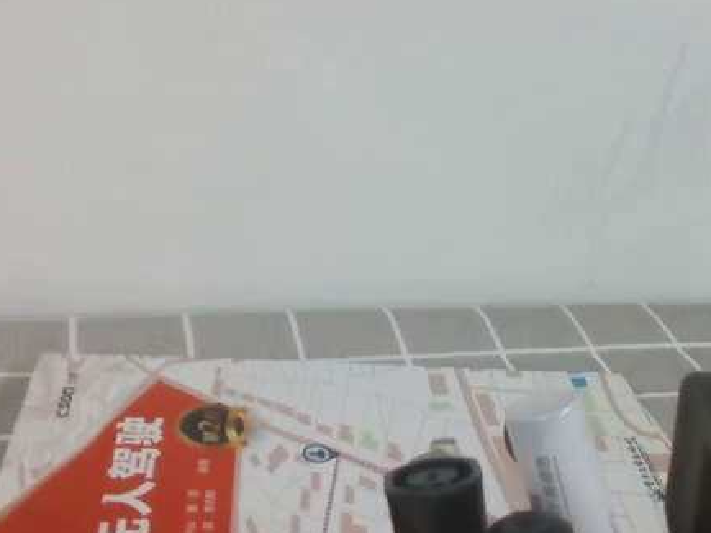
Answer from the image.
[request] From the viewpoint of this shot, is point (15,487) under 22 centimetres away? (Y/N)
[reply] N
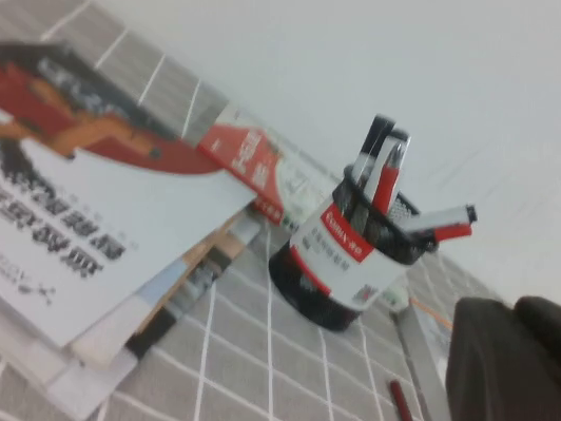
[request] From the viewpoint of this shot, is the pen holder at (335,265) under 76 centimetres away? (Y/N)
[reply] Y
